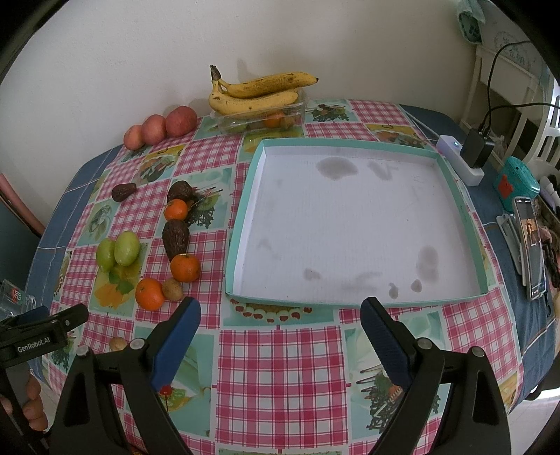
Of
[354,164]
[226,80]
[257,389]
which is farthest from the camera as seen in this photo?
[226,80]

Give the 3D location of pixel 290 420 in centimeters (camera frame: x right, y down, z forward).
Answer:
(1.1, 16.5, 14.6)

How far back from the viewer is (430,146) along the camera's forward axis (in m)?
0.307

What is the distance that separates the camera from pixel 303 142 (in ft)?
0.973

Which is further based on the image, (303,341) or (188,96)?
(188,96)

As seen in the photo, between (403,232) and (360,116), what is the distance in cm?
30.6

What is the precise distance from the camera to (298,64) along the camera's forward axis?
37.3 centimetres

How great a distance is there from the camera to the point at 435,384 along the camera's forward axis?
43mm

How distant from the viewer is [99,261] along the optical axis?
242mm

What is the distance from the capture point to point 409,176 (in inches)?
10.77

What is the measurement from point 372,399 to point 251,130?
0.466 metres

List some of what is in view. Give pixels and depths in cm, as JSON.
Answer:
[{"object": "tabletop", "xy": [280, 350], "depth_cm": 18.8}, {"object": "tray", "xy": [242, 224], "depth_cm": 23.9}]

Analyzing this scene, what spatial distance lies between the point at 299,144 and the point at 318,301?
22.5 cm

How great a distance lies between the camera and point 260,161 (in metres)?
0.302

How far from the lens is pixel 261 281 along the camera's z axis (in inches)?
8.89

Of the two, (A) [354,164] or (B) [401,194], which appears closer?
(B) [401,194]

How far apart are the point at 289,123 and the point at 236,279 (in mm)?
302

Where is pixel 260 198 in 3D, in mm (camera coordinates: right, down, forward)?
(-25, -56, 284)
